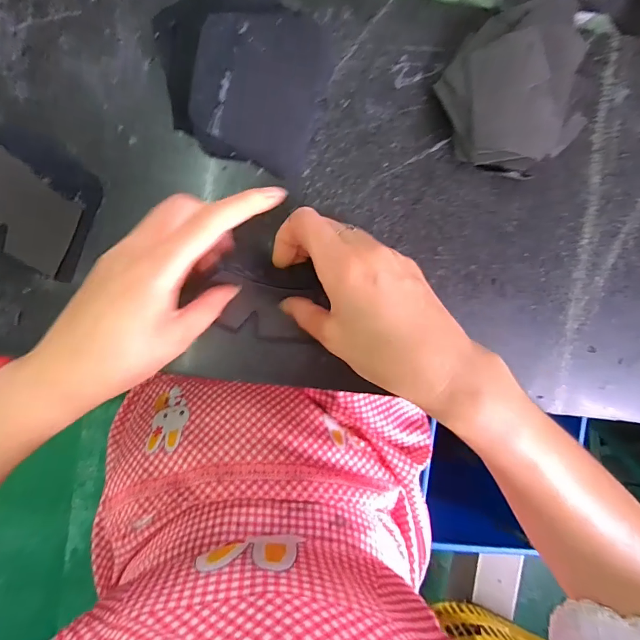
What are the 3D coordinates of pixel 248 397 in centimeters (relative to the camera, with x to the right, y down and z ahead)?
(-7.2, 7.3, 38.6)

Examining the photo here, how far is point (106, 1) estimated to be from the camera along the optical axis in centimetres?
23.2

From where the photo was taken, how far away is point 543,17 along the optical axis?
0.872 feet

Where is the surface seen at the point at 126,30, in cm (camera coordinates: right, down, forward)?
(-13.3, -19.8, 23.8)

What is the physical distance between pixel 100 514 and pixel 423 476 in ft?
1.611

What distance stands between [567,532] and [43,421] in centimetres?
28.5

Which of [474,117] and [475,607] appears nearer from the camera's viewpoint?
[474,117]

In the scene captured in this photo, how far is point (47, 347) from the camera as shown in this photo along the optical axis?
0.660 feet

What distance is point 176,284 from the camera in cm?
20.3

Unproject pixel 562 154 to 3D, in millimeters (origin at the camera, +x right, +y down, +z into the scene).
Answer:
(183, -128, 301)

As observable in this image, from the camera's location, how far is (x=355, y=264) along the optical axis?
0.700 feet

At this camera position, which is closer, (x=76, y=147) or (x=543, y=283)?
(x=76, y=147)

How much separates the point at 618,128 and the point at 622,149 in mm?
17

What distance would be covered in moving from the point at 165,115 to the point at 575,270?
0.332 m

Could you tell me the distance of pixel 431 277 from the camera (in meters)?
0.306

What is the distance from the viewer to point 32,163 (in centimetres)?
23.9

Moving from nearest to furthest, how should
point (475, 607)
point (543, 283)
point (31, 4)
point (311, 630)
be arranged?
point (311, 630), point (31, 4), point (543, 283), point (475, 607)

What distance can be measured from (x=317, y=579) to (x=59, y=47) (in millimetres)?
378

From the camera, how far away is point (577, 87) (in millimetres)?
285

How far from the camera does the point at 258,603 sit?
0.719 feet

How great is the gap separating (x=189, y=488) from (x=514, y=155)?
36.1 centimetres

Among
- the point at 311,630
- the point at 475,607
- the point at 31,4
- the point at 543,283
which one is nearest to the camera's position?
the point at 311,630

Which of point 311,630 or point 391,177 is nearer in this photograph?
point 311,630
